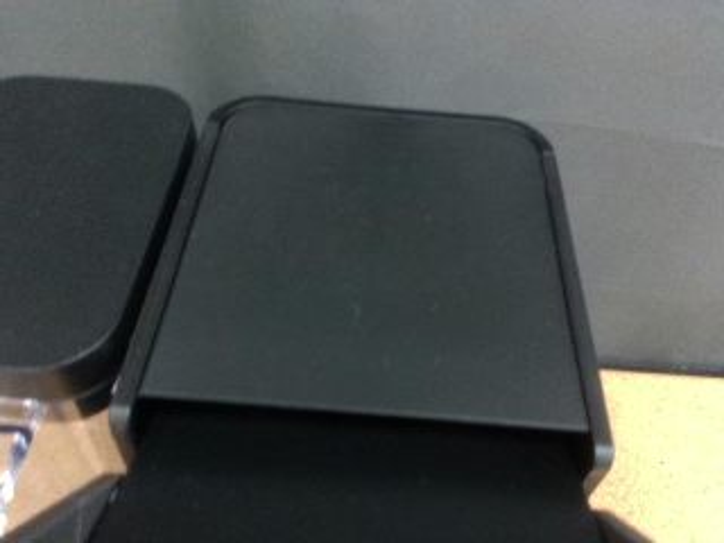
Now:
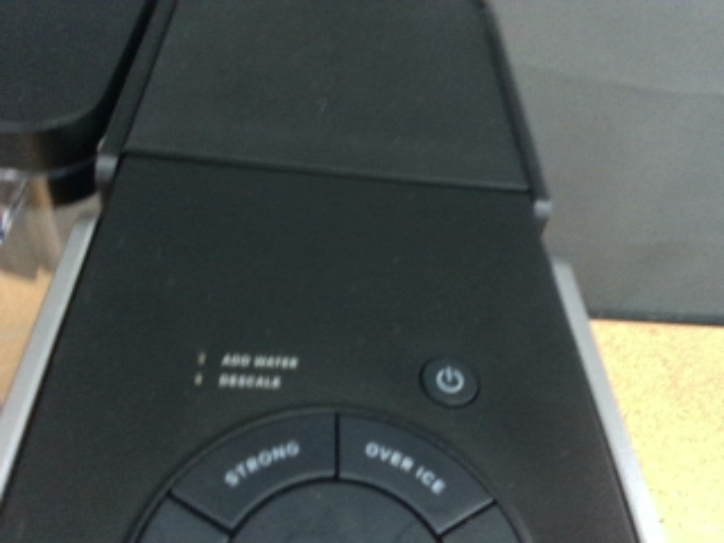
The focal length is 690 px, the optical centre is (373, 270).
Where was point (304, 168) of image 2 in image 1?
[331, 410]
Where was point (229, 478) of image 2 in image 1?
out of view
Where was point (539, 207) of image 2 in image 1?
[599, 452]
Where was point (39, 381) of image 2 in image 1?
out of view
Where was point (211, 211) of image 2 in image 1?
[225, 486]
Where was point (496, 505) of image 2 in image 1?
out of view
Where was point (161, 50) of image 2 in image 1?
[189, 246]
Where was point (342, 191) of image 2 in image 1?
[371, 444]
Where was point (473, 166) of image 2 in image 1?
[523, 395]
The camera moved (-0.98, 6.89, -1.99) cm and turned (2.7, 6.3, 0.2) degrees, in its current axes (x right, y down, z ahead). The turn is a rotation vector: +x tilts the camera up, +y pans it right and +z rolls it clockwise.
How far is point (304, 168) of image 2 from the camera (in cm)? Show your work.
Same point in image 1: (331, 410)
Lens distortion: small
Corrected for the turn = (331, 410) rotated by (-2.7, -6.3, -0.2) degrees = (254, 447)
Shift in y = 447 - 168 = 279 px
Pixels from centre = 447 - 270 = 177 px
Depth = (focal length × move down - pixels from centre × move ahead) / shift = (690 × 6.89 - 177 × (-1.99)) / 279 = (4754.1 - (-352.23)) / 279 = 5106.33 / 279 = 18.3 cm
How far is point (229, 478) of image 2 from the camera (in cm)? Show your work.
Same point in image 1: out of view, so can't triangulate
Depth by eye ≈ 11.9 cm
